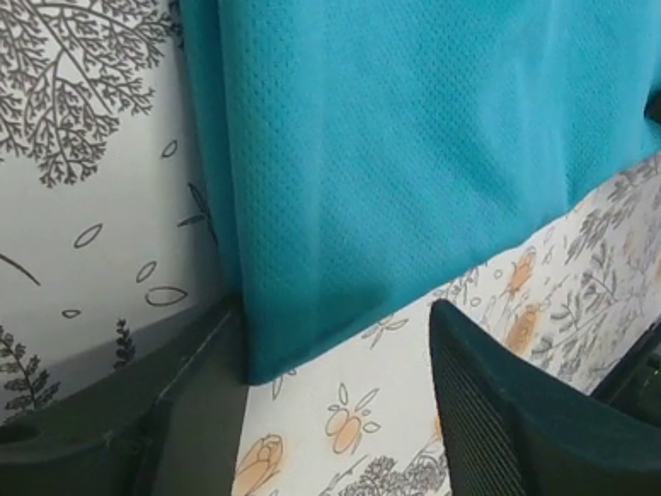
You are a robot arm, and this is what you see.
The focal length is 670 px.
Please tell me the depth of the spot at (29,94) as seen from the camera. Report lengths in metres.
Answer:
0.101 m.
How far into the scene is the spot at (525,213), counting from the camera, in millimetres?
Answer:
202 mm.
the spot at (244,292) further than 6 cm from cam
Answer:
Yes.
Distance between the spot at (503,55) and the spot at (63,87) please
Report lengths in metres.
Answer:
0.109 m.
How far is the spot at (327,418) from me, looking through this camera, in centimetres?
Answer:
19.9 cm.
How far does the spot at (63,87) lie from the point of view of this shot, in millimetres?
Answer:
105 mm.
